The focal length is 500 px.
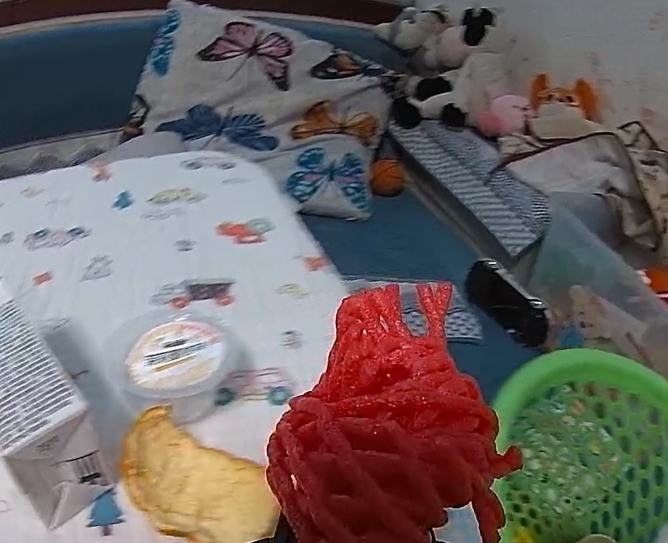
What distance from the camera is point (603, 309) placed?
2.252 ft

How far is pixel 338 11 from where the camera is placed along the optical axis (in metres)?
1.44

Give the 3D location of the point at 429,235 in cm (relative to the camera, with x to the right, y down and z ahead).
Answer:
(20.6, -8.1, 108.1)

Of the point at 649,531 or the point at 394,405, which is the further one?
the point at 649,531

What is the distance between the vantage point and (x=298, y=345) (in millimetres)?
302

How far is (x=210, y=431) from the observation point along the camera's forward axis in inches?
9.45

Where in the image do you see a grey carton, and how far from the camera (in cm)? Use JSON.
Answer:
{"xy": [26, 389], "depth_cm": 16.5}

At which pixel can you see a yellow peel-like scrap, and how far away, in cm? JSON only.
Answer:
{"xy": [188, 488], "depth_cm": 20.7}

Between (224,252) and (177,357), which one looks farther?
(224,252)

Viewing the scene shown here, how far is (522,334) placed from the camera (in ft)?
2.68

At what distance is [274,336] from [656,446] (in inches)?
13.05

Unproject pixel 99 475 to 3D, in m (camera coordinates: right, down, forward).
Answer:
(-0.107, 0.086, 0.191)

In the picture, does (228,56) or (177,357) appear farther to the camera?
(228,56)

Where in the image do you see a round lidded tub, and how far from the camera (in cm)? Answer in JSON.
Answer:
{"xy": [175, 362], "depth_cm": 24.6}

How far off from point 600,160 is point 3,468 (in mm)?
1019

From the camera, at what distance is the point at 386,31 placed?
4.073ft

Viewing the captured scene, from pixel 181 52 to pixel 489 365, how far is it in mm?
885

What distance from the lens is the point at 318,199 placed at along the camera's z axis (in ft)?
3.40

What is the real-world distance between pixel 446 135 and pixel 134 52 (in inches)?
29.38

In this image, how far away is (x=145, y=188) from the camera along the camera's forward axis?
431mm
